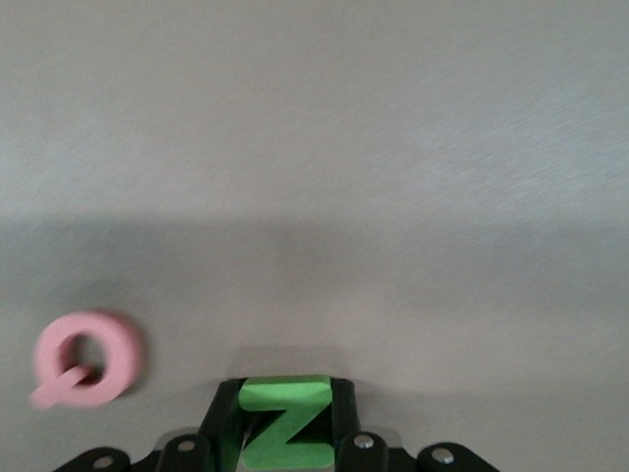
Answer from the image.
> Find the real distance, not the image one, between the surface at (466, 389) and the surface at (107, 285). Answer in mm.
~129 millimetres
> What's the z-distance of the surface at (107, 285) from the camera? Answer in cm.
I'd say 15.5 centimetres.
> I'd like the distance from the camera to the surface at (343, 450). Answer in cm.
About 11.2 centimetres.
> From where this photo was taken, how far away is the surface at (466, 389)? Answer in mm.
That's 155 millimetres.
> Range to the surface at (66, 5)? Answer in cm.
Roughly 15.1 centimetres from the viewpoint.
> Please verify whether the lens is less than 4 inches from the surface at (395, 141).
nope
